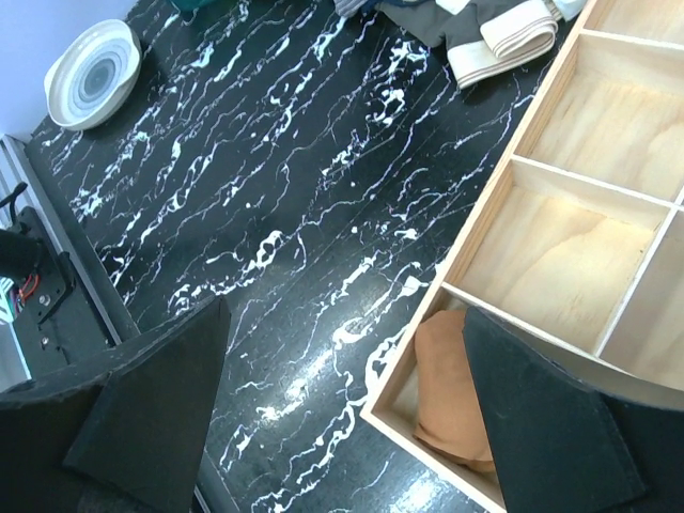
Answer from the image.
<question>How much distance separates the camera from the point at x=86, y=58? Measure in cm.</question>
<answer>The range from the camera to the point at x=86, y=58 is 67.4 cm.</answer>
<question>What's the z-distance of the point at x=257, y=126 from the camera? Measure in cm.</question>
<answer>The point at x=257, y=126 is at a depth of 49.2 cm.</answer>
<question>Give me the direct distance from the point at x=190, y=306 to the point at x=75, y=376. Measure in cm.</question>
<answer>The actual distance between the point at x=190, y=306 and the point at x=75, y=376 is close to 39.4 cm.</answer>
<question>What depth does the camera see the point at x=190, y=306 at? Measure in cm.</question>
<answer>The point at x=190, y=306 appears at a camera distance of 46.0 cm.</answer>
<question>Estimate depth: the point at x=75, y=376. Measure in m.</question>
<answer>The range from the camera to the point at x=75, y=376 is 0.084 m.</answer>
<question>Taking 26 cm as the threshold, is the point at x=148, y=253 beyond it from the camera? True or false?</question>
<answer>true</answer>
